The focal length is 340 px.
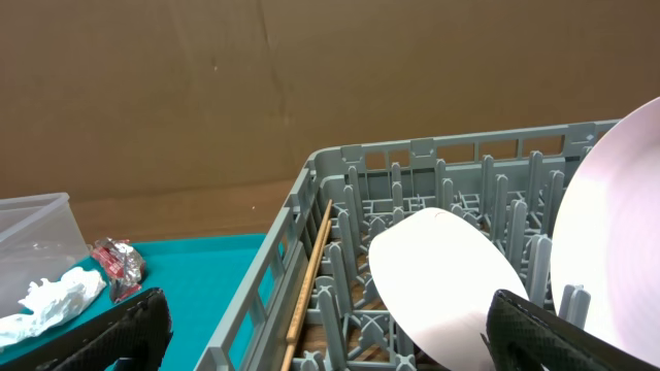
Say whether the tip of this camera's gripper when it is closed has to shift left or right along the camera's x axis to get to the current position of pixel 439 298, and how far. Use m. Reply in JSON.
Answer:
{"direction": "right", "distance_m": 0.067}

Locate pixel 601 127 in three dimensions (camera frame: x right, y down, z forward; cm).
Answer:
(32.5, -6.7, 39.2)

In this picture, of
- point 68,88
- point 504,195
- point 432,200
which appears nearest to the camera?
point 504,195

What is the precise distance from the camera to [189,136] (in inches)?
24.83

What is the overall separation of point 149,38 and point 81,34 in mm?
121

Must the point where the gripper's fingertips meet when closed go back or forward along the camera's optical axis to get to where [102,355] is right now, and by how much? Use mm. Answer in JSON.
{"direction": "back", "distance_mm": 27}

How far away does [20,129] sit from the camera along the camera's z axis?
66.7 centimetres

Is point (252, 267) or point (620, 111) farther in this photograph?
point (620, 111)

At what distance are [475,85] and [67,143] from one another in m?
0.778

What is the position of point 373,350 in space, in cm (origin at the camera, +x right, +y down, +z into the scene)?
(3.9, 13.8, 27.5)

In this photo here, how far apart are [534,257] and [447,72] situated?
36.5cm

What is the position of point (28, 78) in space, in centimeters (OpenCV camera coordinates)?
(-55.4, -19.6, 61.6)

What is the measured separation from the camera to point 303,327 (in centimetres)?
31.4

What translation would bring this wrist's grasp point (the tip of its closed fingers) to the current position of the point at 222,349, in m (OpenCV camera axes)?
(-0.060, 0.060, 0.095)

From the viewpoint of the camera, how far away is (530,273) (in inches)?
10.13

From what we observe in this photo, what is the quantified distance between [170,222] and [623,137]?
1.938ft

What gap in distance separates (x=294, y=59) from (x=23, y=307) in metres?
0.489

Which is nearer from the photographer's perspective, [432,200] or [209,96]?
[432,200]

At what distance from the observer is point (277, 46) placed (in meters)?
0.540

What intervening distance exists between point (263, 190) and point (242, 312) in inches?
16.39

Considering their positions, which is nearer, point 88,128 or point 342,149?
point 342,149

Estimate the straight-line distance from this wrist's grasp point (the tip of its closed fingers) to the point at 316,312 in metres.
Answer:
0.229

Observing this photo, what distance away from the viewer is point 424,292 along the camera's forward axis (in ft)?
0.658

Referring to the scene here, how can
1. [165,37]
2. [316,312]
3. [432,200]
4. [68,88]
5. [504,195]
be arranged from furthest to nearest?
1. [68,88]
2. [165,37]
3. [432,200]
4. [504,195]
5. [316,312]

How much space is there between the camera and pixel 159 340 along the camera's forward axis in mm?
90

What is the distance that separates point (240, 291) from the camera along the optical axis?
23.1cm

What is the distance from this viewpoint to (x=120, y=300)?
1.286 ft
